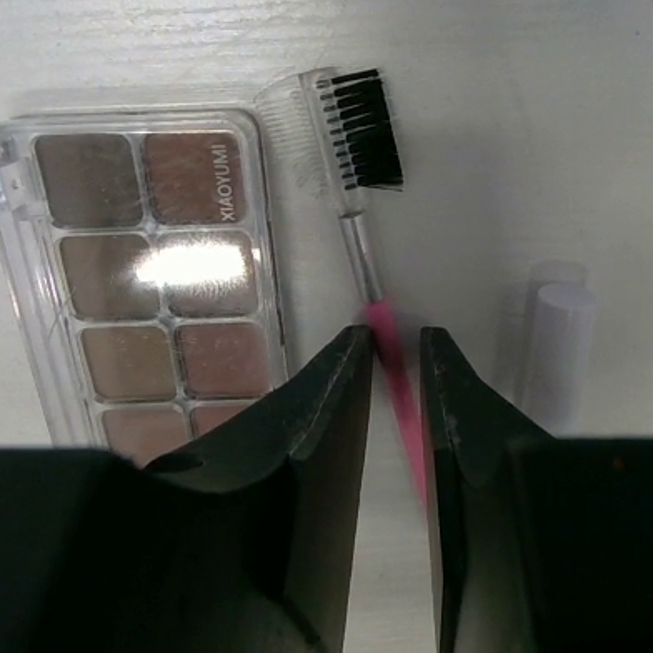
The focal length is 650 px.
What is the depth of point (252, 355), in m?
0.146
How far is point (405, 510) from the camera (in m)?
0.169
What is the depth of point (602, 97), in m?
0.131
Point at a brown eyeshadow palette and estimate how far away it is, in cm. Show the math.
Location: (132, 227)
Edges: (13, 298), (273, 269)
Size in the image = √((273 - 13)² + (298 - 269)²) = 262 px
Physical size ≈ 5.8 cm
Depth = focal length · physical size / size in the image = 650 · 5.8 / 262 = 14.4 cm
